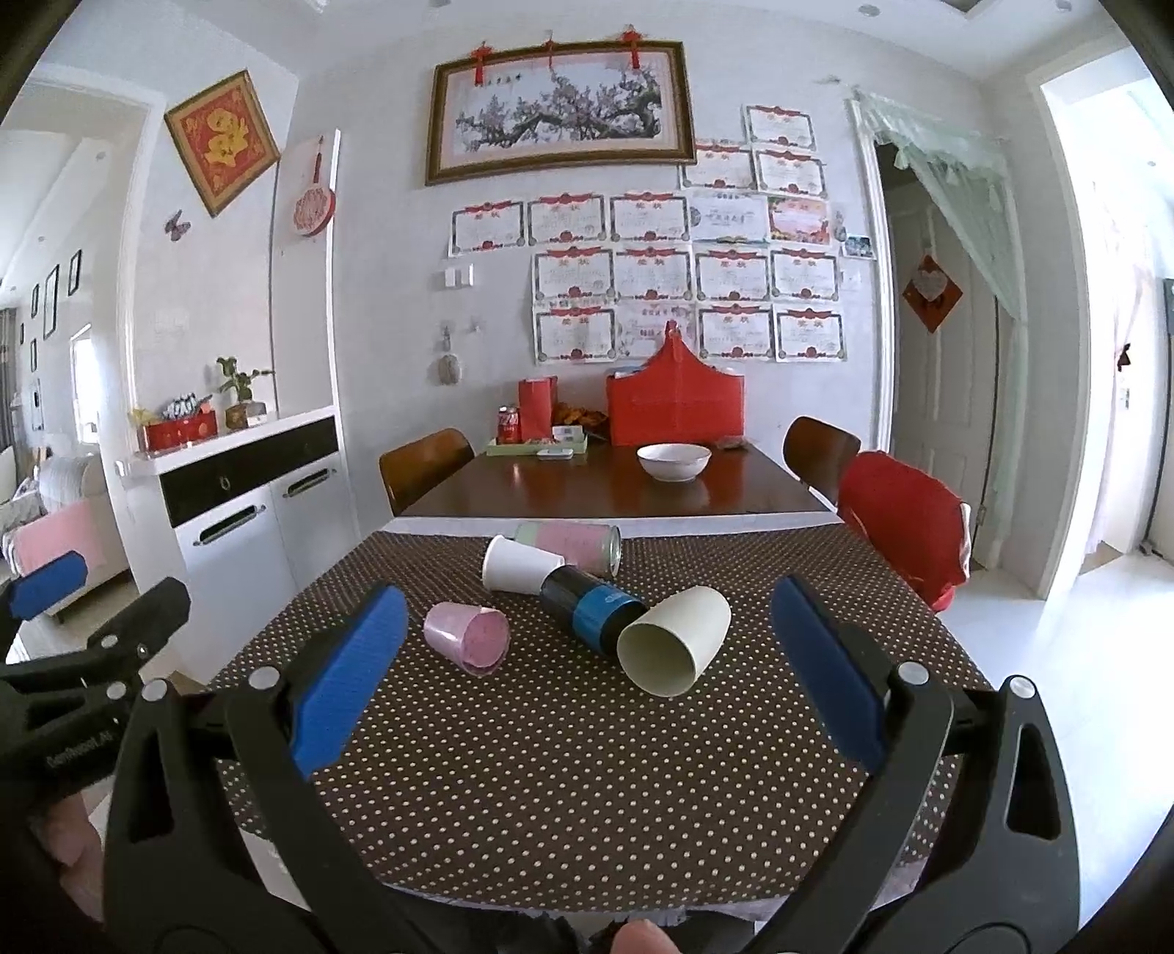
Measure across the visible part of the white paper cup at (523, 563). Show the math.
True size ~ 6.3 cm
Endpoints: (514, 593), (529, 545)
Apparent size = sqrt((529 - 514)**2 + (593 - 545)**2) = 50 px
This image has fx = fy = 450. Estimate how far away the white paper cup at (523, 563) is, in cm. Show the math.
Depth = focal length * true size / apparent size = 450 * 6.3 / 50 = 56.7 cm
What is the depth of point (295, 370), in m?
1.573
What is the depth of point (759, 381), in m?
1.491
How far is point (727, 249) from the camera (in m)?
1.395
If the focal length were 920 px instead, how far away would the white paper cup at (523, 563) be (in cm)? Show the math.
Depth = focal length * true size / apparent size = 920 * 6.3 / 50 = 115.9 cm
